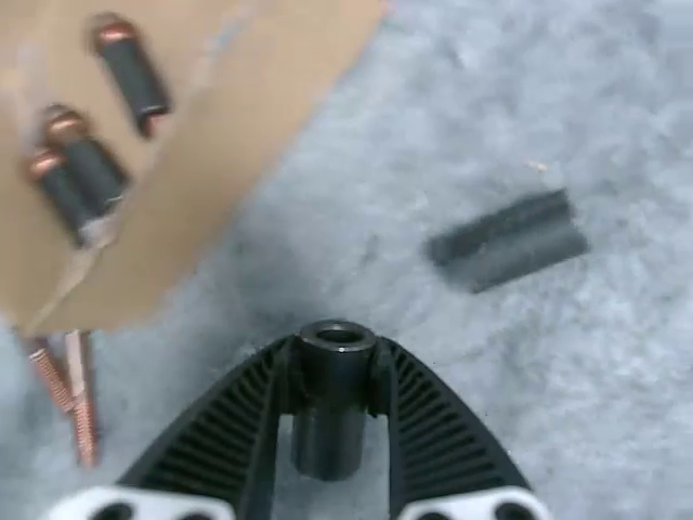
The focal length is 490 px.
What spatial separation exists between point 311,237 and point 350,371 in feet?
0.210

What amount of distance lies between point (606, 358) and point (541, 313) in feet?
0.063

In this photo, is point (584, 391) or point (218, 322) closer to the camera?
point (584, 391)

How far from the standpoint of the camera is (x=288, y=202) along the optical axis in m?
0.171

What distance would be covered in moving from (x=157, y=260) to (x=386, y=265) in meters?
0.078

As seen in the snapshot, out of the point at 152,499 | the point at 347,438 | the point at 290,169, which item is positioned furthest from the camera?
the point at 290,169

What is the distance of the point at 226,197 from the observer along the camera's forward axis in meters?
0.168

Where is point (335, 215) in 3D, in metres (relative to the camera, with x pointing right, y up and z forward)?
(-0.008, 0.015, 0.163)

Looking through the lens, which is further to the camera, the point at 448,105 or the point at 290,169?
the point at 290,169

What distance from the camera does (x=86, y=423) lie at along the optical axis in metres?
0.197

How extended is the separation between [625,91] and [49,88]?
236 mm

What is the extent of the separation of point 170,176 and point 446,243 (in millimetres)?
83

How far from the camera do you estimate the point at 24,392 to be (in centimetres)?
22.4

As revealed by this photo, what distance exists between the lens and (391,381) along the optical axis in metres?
0.107

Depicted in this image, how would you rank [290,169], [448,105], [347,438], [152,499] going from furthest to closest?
[290,169] → [448,105] → [347,438] → [152,499]

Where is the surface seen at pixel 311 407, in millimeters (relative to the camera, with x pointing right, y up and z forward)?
(-11, -35, 115)

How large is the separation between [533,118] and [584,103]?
13 millimetres

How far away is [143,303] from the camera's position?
180 mm

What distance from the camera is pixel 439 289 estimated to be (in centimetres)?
14.7

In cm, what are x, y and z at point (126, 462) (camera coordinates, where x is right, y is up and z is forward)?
(-9.3, -8.0, 19.5)

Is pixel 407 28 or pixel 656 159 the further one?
pixel 407 28

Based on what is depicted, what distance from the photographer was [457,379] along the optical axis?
0.143 metres

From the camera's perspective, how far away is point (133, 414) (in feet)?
0.638
